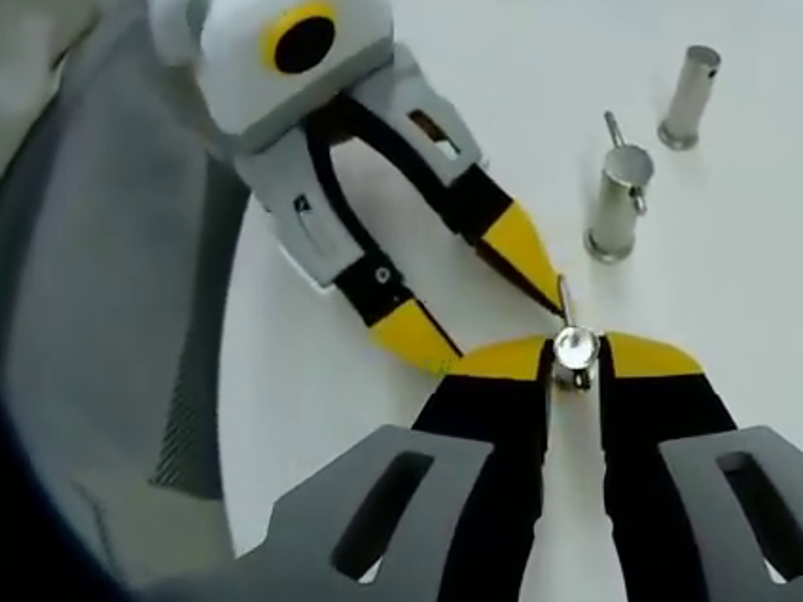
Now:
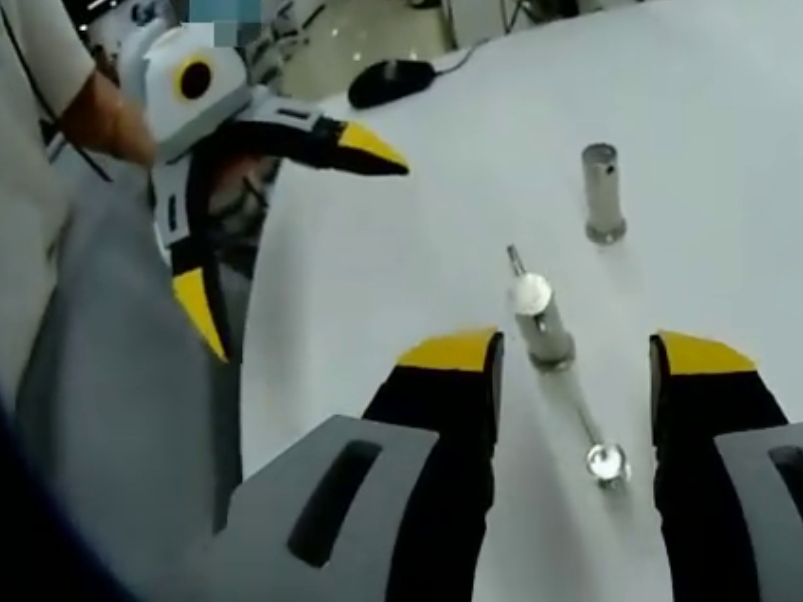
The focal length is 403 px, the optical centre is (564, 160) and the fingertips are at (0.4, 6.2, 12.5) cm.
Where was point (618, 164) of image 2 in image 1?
[718, 70]
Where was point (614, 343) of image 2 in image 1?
[671, 248]
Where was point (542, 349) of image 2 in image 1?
[608, 234]
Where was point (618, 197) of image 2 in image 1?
[702, 108]
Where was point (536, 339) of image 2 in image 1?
[610, 220]
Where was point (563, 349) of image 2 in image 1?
[622, 242]
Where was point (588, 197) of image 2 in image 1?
[674, 97]
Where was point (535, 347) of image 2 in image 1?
[601, 230]
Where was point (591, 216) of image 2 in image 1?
[669, 118]
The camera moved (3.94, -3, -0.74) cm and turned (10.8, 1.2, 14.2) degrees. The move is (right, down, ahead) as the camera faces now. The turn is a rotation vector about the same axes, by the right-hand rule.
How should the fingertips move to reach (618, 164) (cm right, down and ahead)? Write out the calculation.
Match in image 1: (718, 70)
Lens distortion: too large to triangulate
Estimated depth ≈ 21.8 cm
Right of the camera = (x − centre x) × depth ÷ focal length = (618 − 564) × 21.8 ÷ 403 = 2.9 cm
Down from the camera = (y − centre y) × depth ÷ focal length = (164 − 160) × 21.8 ÷ 403 = 0.2 cm
From the fingertips = (right, down, depth) − fingertips = (2.9, 0.2, 21.8) − (0.4, 6.2, 12.5) = (2.5, -6.0, 9.3) cm
If I closed now, would that point be between the fingertips? no
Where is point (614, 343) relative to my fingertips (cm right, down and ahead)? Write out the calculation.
Match in image 1: (671, 248)
Lens distortion: small
Without the rotation = (671, 248) rotated by (-10.8, -1.2, -14.2) degrees = (696, 300)
Parallax in x = 696 − 614 = 82 px
Pixels from centre = 696 − 564 = 132 px
Depth = (focal length × move right − pixels from centre × move ahead) ÷ parallax = (403 × 3.94 − 132 × (-0.74)) ÷ 82 = (1587.82 − (-97.68)) ÷ 82 = 1685.5 ÷ 82 = 20.6 cm
Right of the camera ≈ 2.8 cm
Down from the camera ≈ 10.2 cm
From the fingertips = (right, down, depth) − fingertips = (2.8, 10.2, 20.6) − (0.4, 6.2, 12.5) = (2.4, 4.0, 8.1) cm
If I closed now, would that point be between the fingertips? no
